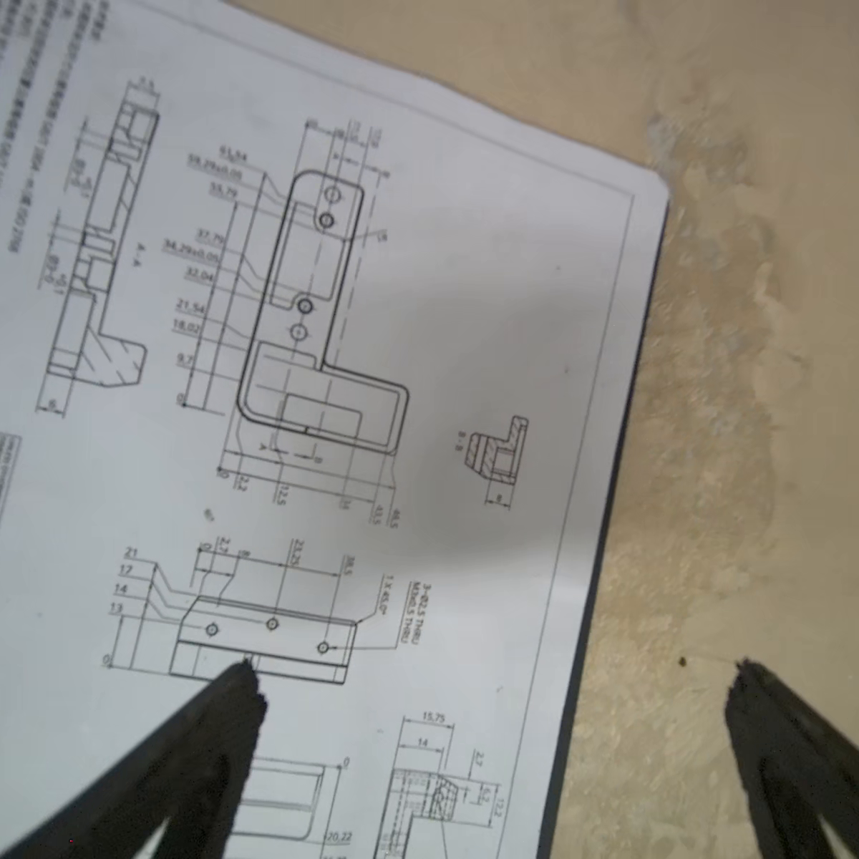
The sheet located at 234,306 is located 11.9 centimeters from the end effector's fingertips.
